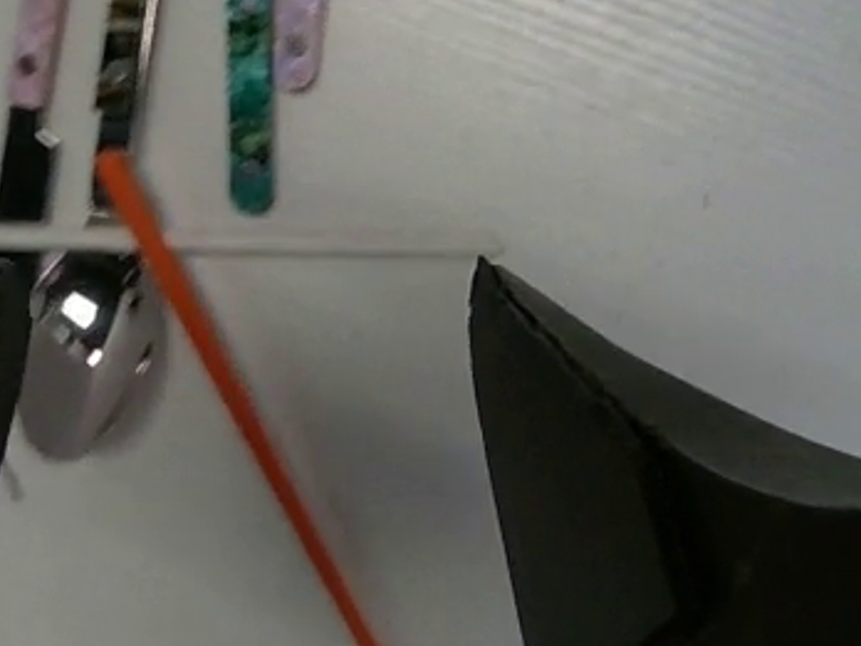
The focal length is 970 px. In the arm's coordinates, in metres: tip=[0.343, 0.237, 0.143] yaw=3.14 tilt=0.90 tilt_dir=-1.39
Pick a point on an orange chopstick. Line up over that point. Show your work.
Orange chopstick: pixel (119, 179)
Spot straight below the gripper: (364, 237)
Gap right in the picture ≈ -0.065 m
Gap up in the picture ≈ 0.016 m
Picture right, in the arm's axes = (cos(yaw), sin(yaw)) = (cos(3.14), sin(3.14)) = (-1.000, 0.002)
Picture up, in the arm's axes = (-sin(yaw), cos(yaw)) = (-0.002, -1.000)
Move = gap right × picture right + gap up × picture up = -0.065 × (-1.000, 0.002) + 0.016 × (-0.002, -1.000) = (0.065, -0.016) m
Goal = tip + move = (0.343, 0.237) + (0.065, -0.016) = (0.408, 0.221) m
Length of the move = √(0.065² + (-0.016)²) = 0.067 m
Lined up to begin with (within 0.02 m)? 0.067 ≥ 0.02, so no
